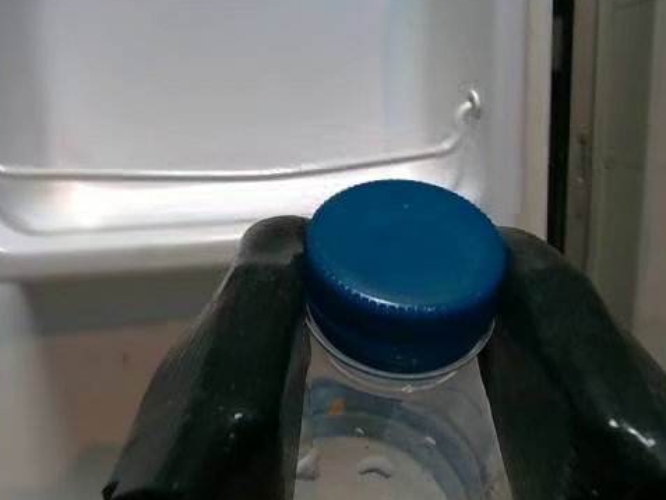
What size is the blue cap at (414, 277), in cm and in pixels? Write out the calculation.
Real size ~ 2.6 cm
Endpoints: (306, 277), (501, 277)
Size in pixels = 501 - 306 = 195 px
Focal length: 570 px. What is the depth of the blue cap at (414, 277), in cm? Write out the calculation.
Distance = focal length * real size / size in pixels = 570 * 2.6 / 195 = 7.6 cm
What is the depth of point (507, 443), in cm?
8.0
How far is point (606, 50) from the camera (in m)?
0.875
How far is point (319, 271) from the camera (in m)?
0.076
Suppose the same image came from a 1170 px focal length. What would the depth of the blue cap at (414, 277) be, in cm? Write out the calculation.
Distance = focal length * real size / size in pixels = 1170 * 2.6 / 195 = 15.6 cm
